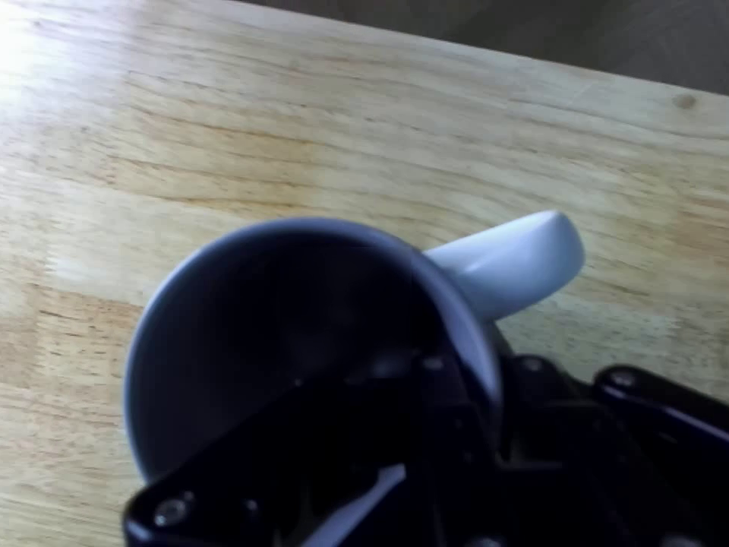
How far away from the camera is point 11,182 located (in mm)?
248

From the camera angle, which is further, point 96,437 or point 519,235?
point 96,437

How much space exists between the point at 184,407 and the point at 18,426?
16.5cm

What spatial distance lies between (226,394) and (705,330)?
20.6 centimetres

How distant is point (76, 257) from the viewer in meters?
0.252

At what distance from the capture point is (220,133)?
0.241 meters

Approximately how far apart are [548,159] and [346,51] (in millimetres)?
97

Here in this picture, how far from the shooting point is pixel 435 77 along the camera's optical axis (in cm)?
23.5

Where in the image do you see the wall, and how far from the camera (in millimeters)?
(482, 380), 126 millimeters

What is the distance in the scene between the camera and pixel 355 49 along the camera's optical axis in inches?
9.22

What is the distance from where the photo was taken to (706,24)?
94.4 cm

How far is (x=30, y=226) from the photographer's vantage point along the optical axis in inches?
9.88

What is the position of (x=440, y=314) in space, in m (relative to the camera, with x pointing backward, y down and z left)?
(-0.143, 0.010, -0.019)

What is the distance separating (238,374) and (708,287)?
7.97 inches

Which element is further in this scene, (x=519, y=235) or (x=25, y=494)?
(x=25, y=494)

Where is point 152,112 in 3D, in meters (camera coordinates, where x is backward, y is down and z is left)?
(-0.241, -0.070, 0.093)

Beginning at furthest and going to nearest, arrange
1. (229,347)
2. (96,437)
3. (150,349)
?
1. (96,437)
2. (229,347)
3. (150,349)

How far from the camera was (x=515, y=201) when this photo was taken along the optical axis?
9.53 inches
